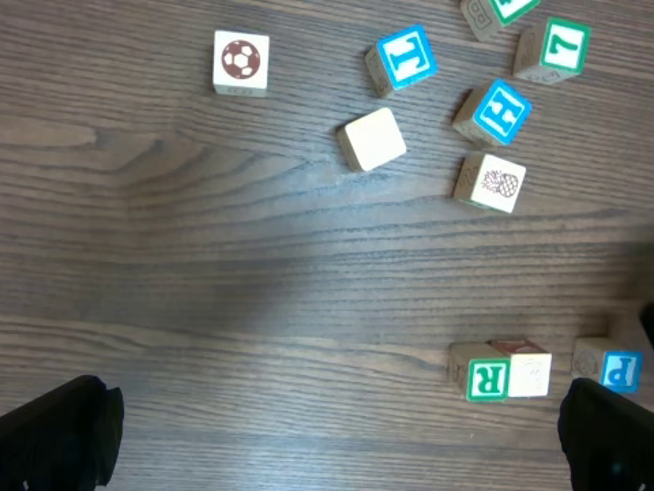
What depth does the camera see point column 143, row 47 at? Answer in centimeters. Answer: Depth: 26.9 centimeters.
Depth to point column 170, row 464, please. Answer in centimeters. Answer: About 30.4 centimeters.
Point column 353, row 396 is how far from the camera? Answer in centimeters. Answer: It's 31.7 centimeters away.
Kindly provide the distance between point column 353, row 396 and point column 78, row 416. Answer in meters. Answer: My estimate is 0.252 meters.
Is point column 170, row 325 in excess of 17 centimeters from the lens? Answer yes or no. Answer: yes
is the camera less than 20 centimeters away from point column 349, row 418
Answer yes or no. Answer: no
